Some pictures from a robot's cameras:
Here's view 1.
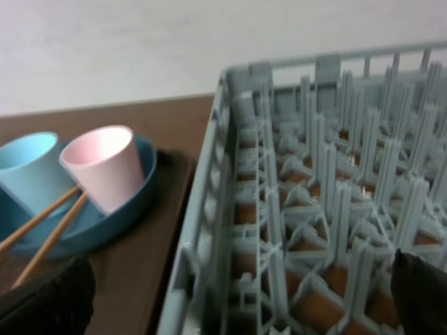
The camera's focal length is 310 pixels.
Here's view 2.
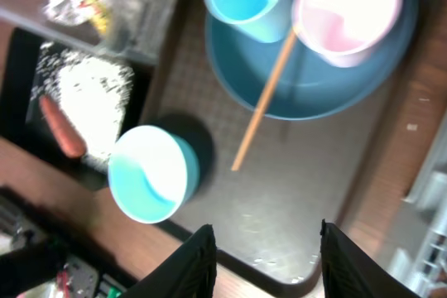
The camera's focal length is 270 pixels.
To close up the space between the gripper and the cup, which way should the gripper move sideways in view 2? right
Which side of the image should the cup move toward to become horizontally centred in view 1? right
